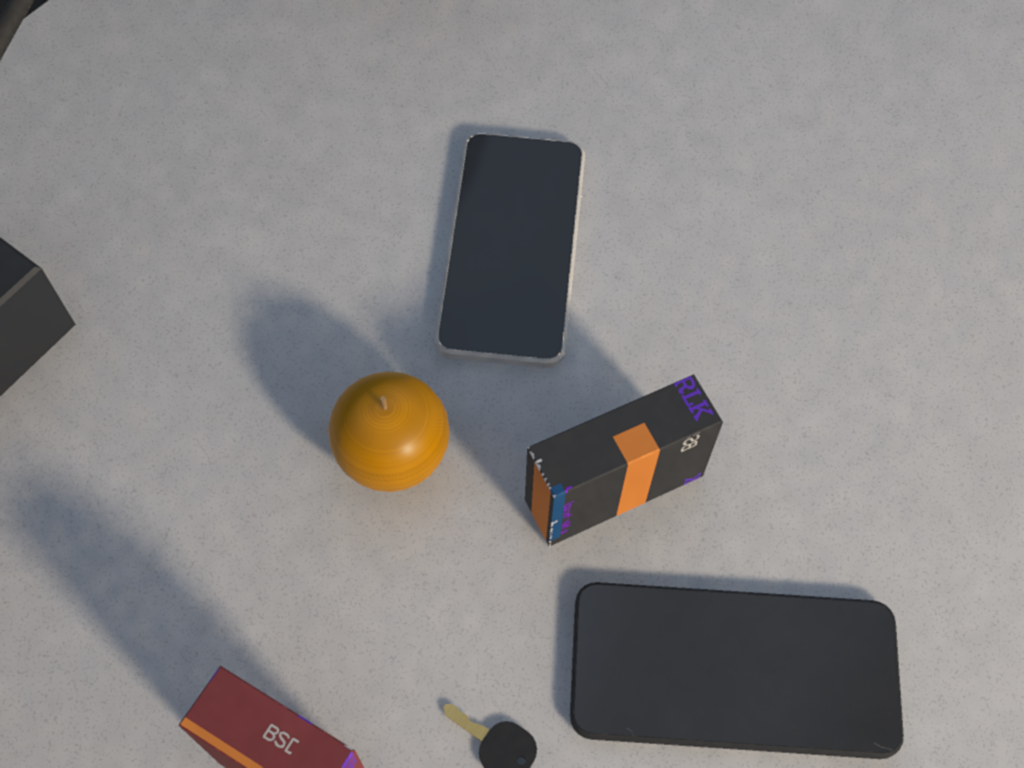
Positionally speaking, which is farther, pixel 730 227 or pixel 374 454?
pixel 730 227

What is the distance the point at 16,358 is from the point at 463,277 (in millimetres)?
237

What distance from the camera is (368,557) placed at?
0.644m

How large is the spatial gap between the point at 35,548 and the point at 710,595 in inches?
13.16

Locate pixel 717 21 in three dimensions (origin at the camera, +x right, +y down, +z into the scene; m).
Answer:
(0.127, -0.224, 0.799)

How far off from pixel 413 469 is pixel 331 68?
0.286 m

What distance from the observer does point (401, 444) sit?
0.616 m

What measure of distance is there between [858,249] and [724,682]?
0.863 ft

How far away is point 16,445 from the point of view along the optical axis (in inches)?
26.33

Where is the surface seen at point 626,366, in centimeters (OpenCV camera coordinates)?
(6.1, -0.9, 69.2)

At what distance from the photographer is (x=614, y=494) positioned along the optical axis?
2.041ft

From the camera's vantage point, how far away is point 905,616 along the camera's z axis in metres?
0.633

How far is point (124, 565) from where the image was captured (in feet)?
2.102

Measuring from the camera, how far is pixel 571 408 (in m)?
0.681

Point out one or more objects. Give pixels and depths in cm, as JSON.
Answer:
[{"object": "box", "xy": [620, 459], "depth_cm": 59.4}, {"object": "phone", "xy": [736, 671], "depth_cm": 61.2}]

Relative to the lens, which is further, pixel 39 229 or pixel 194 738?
pixel 39 229

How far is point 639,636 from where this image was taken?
619mm

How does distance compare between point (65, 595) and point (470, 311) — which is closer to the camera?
point (65, 595)
